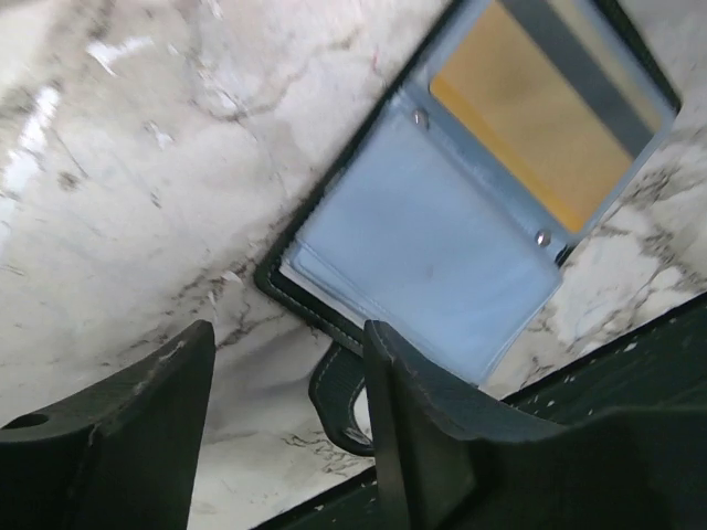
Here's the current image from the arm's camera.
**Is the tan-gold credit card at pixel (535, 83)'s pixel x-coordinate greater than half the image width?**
Yes

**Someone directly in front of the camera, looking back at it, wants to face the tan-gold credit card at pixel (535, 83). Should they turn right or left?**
Left

